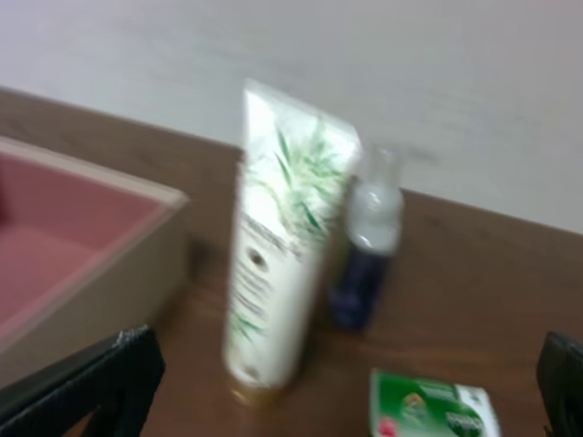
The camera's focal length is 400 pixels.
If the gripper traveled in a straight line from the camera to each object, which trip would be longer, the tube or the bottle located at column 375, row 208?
the bottle
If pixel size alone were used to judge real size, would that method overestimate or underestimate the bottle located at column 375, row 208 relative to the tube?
underestimate
